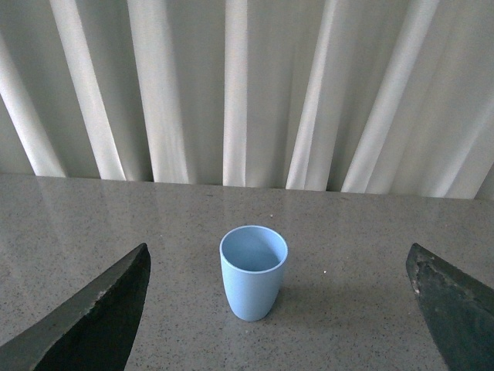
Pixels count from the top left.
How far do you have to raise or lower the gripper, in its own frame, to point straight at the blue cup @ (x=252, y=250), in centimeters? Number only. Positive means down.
20.2
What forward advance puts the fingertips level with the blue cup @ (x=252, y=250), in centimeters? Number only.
23.3
